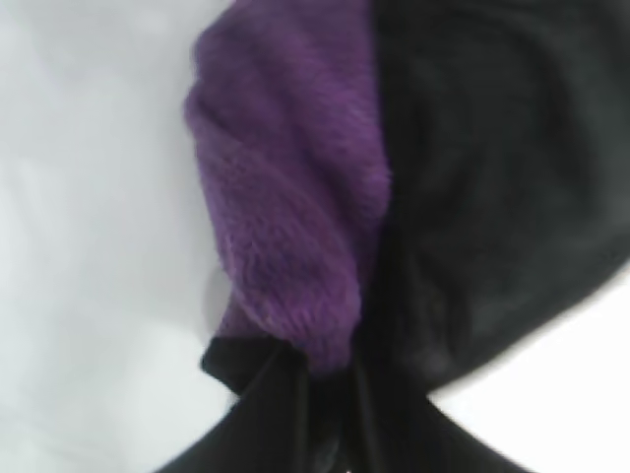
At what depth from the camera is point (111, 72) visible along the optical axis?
14.4 cm

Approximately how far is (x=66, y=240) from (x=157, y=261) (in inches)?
1.14

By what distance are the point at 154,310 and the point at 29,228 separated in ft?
0.148

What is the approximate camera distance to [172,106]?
0.143 m

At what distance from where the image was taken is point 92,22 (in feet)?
0.465

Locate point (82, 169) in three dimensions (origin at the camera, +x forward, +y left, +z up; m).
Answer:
(0.149, 0.069, 0.016)

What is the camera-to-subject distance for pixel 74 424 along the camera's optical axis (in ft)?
0.541

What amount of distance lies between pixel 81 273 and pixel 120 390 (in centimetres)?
3.9

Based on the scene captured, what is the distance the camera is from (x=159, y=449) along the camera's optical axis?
16.3 centimetres

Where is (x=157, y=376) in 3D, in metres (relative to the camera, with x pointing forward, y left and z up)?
(0.159, 0.050, -0.047)

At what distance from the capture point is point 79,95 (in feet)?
0.478

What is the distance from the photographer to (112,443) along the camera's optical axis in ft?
0.539

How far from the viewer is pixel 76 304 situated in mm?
158

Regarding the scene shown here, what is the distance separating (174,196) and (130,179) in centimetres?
1.4

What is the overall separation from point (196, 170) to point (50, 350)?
0.076 meters

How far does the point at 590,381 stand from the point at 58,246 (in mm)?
161

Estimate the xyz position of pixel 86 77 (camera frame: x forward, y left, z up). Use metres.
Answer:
(0.145, 0.066, 0.042)

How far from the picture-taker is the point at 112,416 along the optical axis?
0.163 metres
